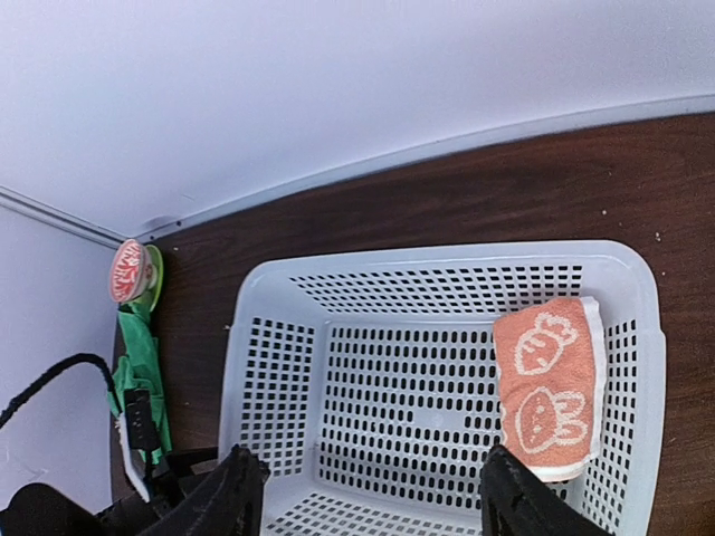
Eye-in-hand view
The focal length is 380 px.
**Question:** Seen from the camera, which is farther off, pixel <422, 42> or pixel <504, 516>?
**Answer:** pixel <422, 42>

**Question:** Seen from the camera, which is farther off, pixel <66, 135> or pixel <148, 88>?
**Answer:** pixel <66, 135>

**Question:** Seen from the camera, which is farther off, pixel <254, 117> or pixel <467, 443>?
**Answer:** pixel <254, 117>

**Question:** What distance is pixel <73, 443> from the camera at, in centimeters?
**Answer:** about 53.9 centimeters

**Question:** Give an estimate of the distance between pixel <73, 443> and pixel <254, 117>. Give it in centimeters.
**Answer:** about 70.5 centimeters

